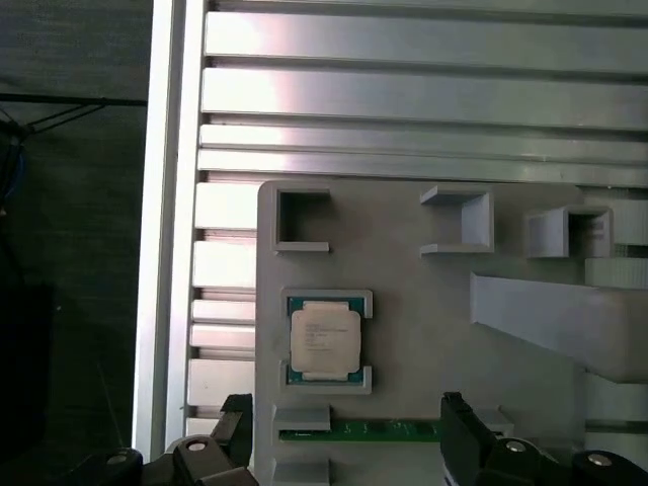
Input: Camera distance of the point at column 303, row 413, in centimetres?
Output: 25.2 centimetres
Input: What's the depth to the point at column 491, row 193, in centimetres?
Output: 22.7 centimetres
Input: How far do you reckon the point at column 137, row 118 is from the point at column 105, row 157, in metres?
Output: 0.141 metres
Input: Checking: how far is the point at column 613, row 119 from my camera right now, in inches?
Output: 10.8 inches
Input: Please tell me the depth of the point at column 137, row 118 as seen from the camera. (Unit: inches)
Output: 44.4 inches
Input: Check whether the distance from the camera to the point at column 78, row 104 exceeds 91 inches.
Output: no
